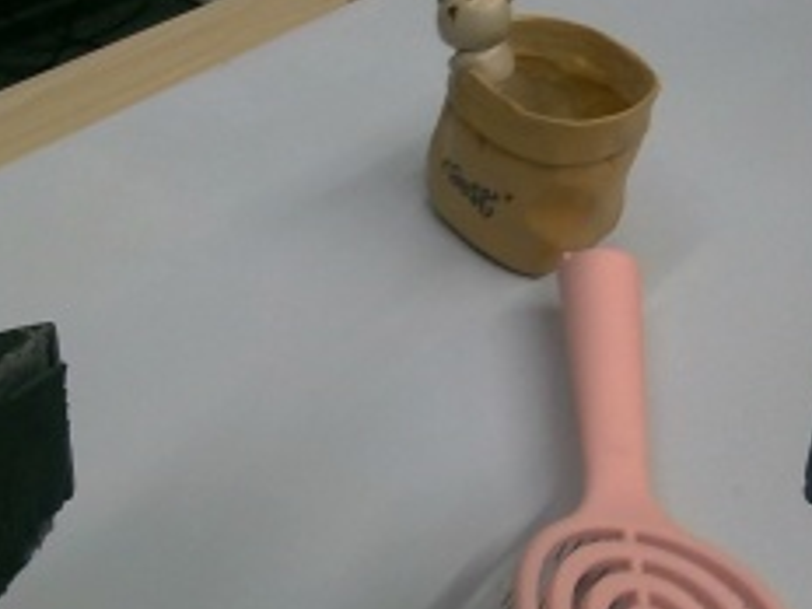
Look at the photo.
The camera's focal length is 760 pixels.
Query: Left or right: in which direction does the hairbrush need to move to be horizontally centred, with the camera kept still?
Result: left
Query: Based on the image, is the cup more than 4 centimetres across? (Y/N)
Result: Y
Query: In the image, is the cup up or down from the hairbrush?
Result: up
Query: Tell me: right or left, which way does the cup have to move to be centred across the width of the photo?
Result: left
